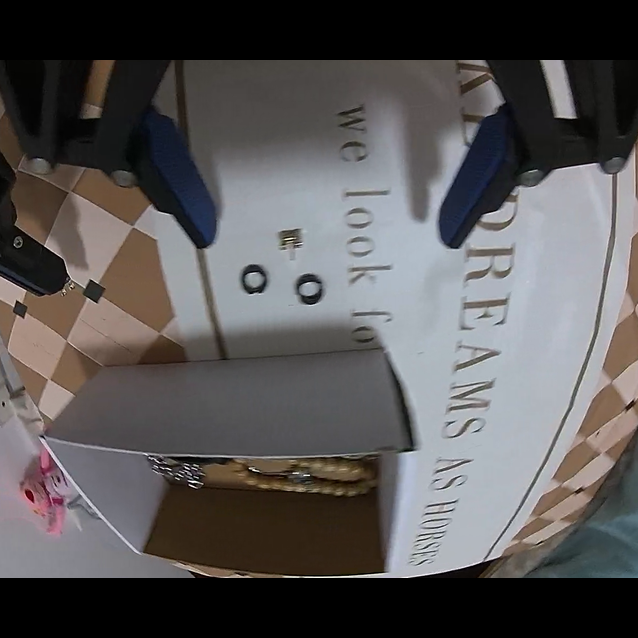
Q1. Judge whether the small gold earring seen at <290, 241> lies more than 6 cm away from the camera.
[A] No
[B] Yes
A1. B

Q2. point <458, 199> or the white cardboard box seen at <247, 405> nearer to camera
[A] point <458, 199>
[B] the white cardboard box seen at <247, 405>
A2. A

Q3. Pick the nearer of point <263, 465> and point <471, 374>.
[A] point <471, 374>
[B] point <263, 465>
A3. A

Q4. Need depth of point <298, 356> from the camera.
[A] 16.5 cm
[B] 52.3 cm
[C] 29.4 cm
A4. A

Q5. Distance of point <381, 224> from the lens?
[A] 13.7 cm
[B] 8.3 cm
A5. A

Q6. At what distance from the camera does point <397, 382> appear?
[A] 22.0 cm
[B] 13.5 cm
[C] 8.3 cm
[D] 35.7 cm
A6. B

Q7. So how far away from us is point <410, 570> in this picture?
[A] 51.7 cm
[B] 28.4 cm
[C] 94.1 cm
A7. B

